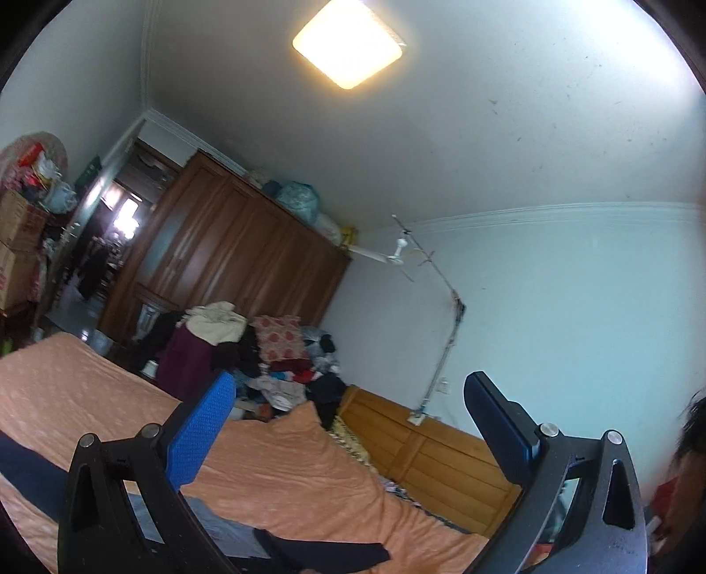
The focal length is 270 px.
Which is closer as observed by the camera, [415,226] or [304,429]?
[304,429]

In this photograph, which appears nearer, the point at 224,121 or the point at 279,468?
the point at 279,468

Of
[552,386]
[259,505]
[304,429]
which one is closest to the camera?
[259,505]

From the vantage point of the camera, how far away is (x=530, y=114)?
1.111 m

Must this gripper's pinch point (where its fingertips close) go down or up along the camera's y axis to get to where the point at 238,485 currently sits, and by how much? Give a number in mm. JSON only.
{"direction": "down", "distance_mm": 776}

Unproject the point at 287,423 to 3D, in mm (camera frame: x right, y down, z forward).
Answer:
(-454, 930, 1766)

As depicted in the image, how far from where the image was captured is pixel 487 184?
1.864 metres

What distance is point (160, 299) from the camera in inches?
83.38

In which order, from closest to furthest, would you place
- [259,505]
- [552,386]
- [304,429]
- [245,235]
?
1. [259,505]
2. [552,386]
3. [304,429]
4. [245,235]

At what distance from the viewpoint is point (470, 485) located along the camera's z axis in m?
1.049

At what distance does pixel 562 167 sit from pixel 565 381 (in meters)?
1.409

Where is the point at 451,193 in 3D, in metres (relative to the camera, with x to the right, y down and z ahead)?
(0.898, -0.890, 2.183)

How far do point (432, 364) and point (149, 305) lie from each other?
8.205 ft

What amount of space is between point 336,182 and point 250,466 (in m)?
2.631

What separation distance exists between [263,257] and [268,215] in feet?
1.502

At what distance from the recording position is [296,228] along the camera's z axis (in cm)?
297.5

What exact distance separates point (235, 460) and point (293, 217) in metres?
2.525

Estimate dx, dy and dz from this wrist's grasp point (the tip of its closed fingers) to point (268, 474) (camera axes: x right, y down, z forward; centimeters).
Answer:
(-40.2, 85.5, 95.2)

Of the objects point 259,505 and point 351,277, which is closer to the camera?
point 259,505

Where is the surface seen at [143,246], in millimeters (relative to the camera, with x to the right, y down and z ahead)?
(-1999, -456, 2034)

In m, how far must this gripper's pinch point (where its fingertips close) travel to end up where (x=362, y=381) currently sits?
2.141

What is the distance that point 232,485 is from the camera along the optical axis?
0.844 metres

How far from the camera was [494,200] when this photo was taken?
6.516 ft

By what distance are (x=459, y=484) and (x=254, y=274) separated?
257.2 cm

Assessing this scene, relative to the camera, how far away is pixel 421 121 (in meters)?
1.590

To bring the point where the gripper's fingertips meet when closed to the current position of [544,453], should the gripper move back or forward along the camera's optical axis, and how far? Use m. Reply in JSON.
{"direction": "back", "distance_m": 0.077}

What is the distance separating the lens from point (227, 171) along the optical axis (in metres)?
2.478
